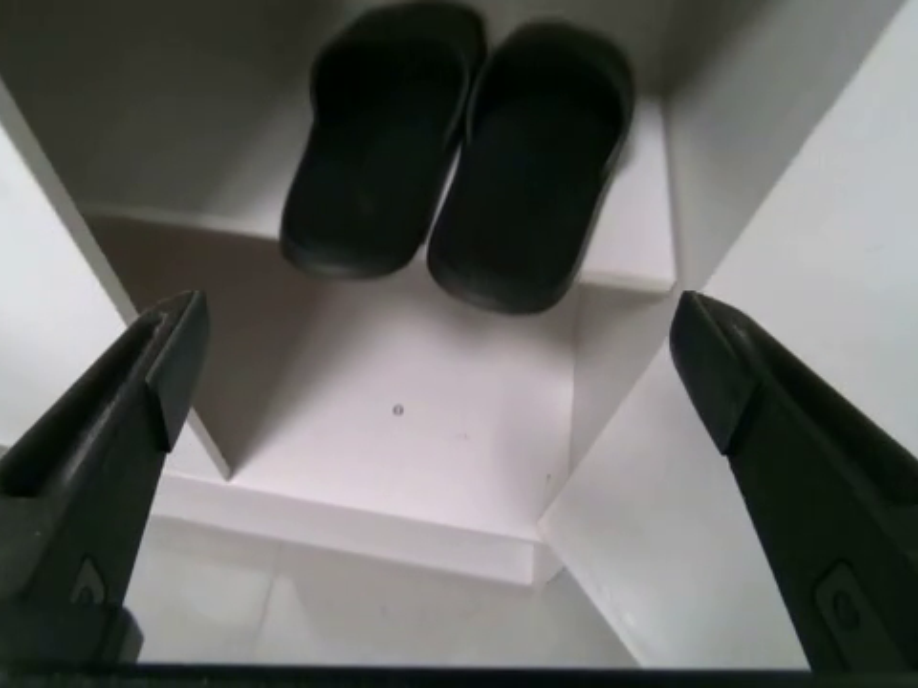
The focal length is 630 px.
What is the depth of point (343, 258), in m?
0.288
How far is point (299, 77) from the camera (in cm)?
38.9
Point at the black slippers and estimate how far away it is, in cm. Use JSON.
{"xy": [452, 142], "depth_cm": 31.5}
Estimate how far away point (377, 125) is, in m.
0.322
